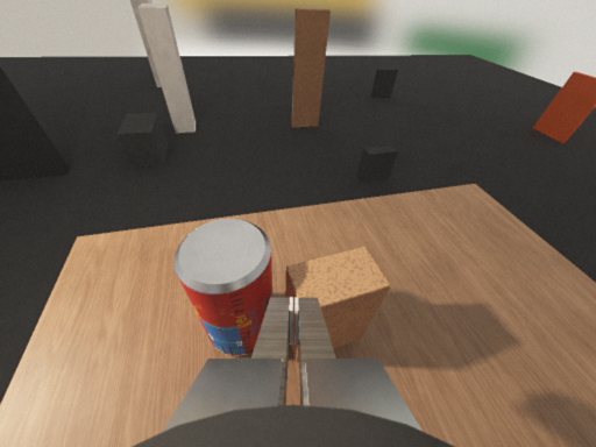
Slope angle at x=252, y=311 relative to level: 90 degrees
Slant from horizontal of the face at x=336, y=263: 0 degrees
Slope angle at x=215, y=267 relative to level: 0 degrees
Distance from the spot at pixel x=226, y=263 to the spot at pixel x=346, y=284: 0.086 meters
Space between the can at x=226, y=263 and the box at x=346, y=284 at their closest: 0.011 meters
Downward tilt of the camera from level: 45 degrees
